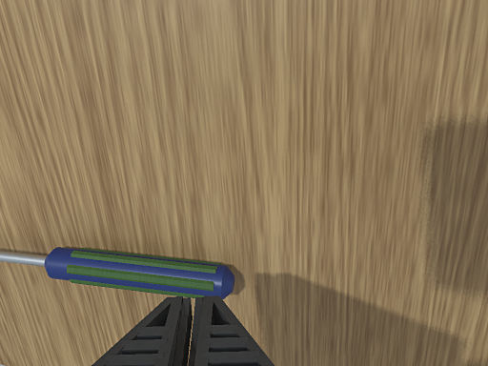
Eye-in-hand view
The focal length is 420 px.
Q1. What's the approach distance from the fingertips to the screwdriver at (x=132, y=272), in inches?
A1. around 1.3 in

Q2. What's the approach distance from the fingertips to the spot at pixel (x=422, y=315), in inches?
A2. around 1.0 in

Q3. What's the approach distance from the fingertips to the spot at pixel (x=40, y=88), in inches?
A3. around 2.0 in

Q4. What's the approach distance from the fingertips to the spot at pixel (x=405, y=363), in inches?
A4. around 1.0 in

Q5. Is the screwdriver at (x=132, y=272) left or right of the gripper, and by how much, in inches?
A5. left: 0.9 in

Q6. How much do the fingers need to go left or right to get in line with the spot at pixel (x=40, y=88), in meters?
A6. left: 0.046 m

